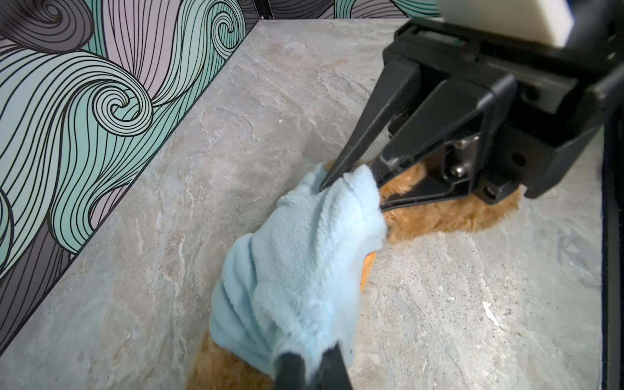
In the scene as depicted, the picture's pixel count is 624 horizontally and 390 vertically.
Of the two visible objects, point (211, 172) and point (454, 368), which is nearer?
point (454, 368)

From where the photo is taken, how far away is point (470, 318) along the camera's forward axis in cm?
23.2

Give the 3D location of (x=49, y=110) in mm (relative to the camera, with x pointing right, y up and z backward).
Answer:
(-438, 145, -371)

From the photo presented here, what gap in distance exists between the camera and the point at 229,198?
0.382 m

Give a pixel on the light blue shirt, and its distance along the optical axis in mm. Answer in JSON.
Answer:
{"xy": [296, 257], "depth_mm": 90}

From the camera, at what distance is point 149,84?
483 millimetres

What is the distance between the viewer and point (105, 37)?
1.331 feet

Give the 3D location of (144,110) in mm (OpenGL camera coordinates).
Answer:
(-363, 187, -487)

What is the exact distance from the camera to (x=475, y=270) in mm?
249

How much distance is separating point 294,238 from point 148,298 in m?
0.363

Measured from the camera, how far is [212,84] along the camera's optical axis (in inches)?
21.72

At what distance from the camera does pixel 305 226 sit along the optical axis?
3.91 inches

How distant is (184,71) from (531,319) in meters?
0.742

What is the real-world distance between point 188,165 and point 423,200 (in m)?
0.447

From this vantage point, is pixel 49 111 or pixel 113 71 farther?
pixel 113 71

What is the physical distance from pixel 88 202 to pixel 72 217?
0.115 feet

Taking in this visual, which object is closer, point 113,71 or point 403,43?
point 403,43

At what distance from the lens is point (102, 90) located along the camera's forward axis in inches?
16.59
